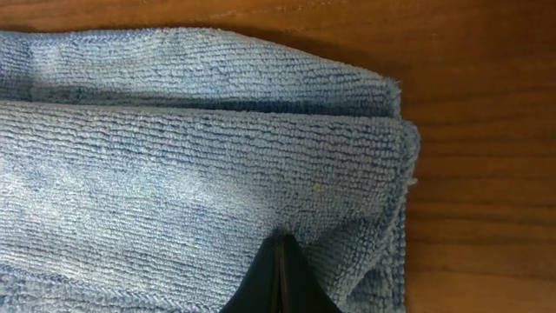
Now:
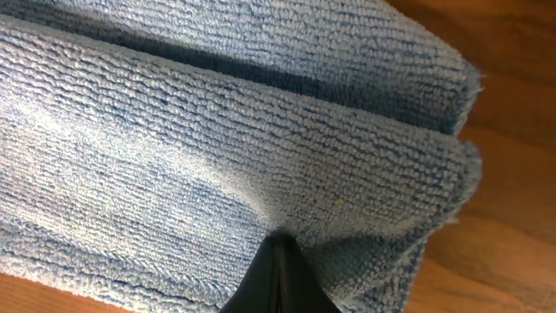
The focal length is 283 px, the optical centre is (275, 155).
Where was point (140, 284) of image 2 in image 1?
out of view
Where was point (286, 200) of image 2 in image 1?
moved
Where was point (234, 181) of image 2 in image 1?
moved
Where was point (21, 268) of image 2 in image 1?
out of view
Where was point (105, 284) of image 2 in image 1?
out of view
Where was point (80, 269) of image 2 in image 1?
out of view
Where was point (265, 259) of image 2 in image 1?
on the gripper
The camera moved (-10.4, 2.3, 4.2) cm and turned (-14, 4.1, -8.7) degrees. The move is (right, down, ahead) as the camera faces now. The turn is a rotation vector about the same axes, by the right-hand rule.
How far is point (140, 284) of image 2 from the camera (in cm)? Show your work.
Same point in image 1: out of view, so can't triangulate
Depth by eye ≈ 10.5 cm
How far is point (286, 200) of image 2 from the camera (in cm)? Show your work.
Same point in image 1: it moved, so can't triangulate
Depth by eye ≈ 8.2 cm
